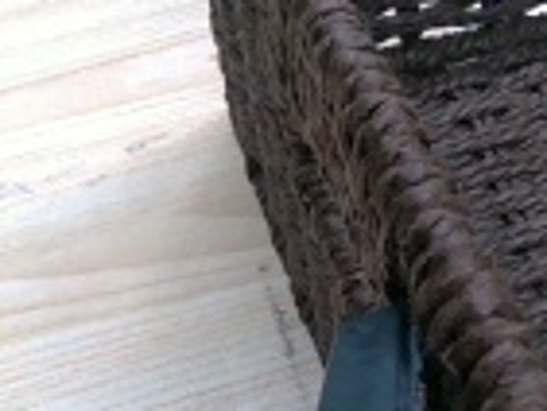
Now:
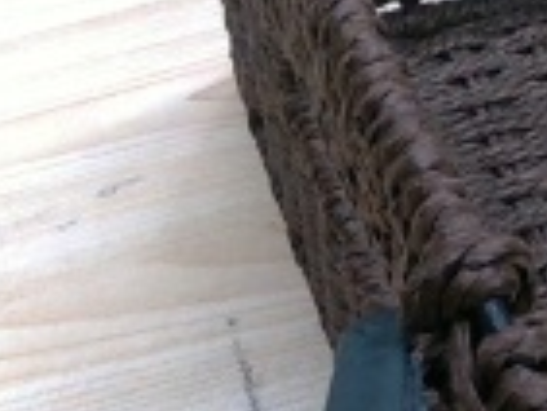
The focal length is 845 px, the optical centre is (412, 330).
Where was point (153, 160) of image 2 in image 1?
[178, 117]
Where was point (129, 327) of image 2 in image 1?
[164, 275]
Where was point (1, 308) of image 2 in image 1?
[37, 259]
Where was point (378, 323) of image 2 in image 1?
on the gripper
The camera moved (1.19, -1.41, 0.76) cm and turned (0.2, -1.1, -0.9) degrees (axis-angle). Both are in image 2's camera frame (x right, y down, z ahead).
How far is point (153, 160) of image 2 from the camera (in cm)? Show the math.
Match in image 1: (178, 117)
Lens distortion: small
Without the rotation = (178, 117) rotated by (-0.2, 1.1, 0.9) degrees = (199, 118)
Parallax in x = 199 − 153 = 46 px
Pixels from centre = 199 − 412 = -213 px
Depth = (focal length × move right − pixels from centre × move ahead) / parallax = (845 × 1.19 − (-213) × 0.76) / 46 = (1005.55 − (-161.88)) / 46 = 1167.43 / 46 = 25.4 cm
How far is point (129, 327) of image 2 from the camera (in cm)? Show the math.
Match in image 1: (164, 275)
Lens distortion: small
Without the rotation = (164, 275) rotated by (-0.2, 1.1, 0.9) degrees = (182, 275)
Parallax in x = 182 − 129 = 53 px
Pixels from centre = 182 − 412 = -230 px
Depth = (focal length × move right − pixels from centre × move ahead) / parallax = (845 × 1.19 − (-230) × 0.76) / 53 = (1005.55 − (-174.8)) / 53 = 1180.35 / 53 = 22.3 cm
